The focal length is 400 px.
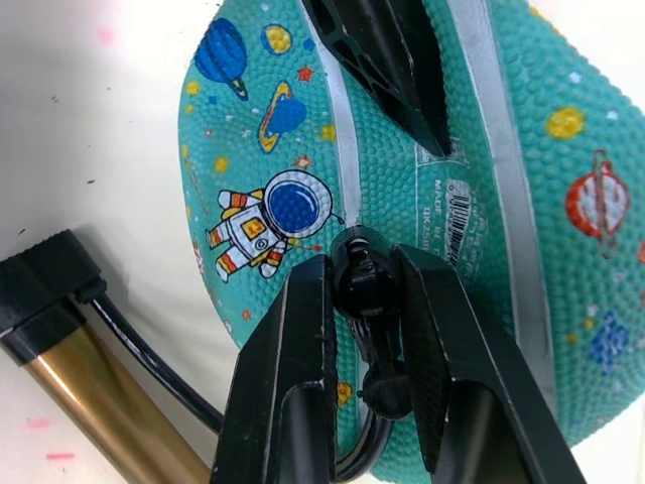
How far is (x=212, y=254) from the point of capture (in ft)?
0.41

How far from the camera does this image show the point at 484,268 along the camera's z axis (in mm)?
89

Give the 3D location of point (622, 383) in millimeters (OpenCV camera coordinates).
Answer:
(63, 30, 83)

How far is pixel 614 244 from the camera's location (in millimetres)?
75

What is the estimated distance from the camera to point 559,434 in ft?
0.18

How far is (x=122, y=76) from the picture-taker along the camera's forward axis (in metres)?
0.17

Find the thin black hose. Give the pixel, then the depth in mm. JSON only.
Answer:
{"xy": [157, 365], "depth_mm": 172}

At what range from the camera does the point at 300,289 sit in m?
0.08

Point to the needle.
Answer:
(359,283)

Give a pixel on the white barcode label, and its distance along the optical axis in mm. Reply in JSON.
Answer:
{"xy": [450, 216], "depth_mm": 99}

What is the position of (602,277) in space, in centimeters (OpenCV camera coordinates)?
(5.4, 0.7, 7.6)

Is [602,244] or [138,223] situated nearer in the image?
[602,244]

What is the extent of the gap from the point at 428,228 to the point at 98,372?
15.0 centimetres

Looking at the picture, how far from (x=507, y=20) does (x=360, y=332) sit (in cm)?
7.5

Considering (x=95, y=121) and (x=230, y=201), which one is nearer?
(x=230, y=201)

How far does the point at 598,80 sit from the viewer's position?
7.5 centimetres

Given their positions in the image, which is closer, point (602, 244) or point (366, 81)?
point (602, 244)

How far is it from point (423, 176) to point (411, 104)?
0.02 meters

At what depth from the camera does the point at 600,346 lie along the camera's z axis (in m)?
0.08

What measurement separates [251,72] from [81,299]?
122 mm
